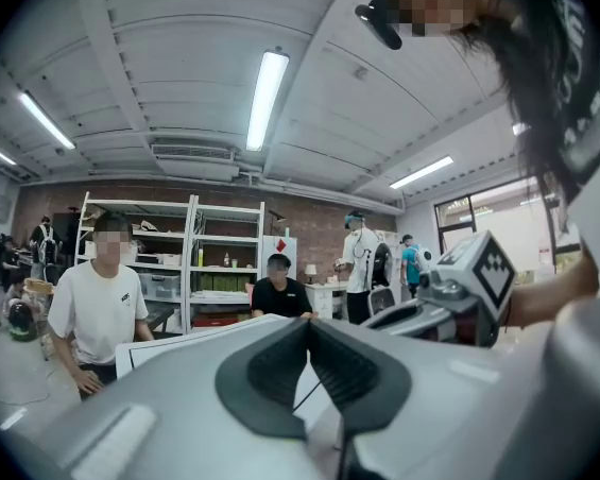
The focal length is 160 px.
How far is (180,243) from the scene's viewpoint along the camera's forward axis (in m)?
2.352

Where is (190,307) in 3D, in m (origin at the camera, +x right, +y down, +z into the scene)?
(-1.725, 1.064, 2.142)

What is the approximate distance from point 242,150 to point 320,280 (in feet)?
9.441

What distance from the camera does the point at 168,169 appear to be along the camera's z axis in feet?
7.154

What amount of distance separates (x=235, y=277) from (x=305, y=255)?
1.469 meters

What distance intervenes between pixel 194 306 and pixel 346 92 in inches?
144.12

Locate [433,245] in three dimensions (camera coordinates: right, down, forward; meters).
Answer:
(3.496, 0.157, 3.456)

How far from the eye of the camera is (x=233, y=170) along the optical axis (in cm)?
244.6

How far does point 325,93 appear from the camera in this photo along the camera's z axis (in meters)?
1.422

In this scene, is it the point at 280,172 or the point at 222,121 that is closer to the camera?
the point at 222,121

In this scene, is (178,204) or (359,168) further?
(359,168)

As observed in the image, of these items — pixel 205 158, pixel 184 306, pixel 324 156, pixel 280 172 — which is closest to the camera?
pixel 184 306

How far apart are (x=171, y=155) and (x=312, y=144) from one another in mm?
2211

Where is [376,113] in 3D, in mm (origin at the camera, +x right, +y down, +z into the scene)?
(967, -1622, 1600)

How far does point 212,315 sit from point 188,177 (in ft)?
8.044

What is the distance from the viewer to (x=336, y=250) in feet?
11.565

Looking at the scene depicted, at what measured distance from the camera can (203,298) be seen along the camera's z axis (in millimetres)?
1893

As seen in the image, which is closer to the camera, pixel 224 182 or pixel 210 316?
pixel 210 316

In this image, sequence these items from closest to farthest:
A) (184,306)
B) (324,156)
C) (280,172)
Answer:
(184,306), (324,156), (280,172)

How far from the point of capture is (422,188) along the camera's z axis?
3460mm

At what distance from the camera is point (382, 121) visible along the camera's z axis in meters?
1.720

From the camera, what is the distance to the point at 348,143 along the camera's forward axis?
2.245 m

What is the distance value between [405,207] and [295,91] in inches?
168.24
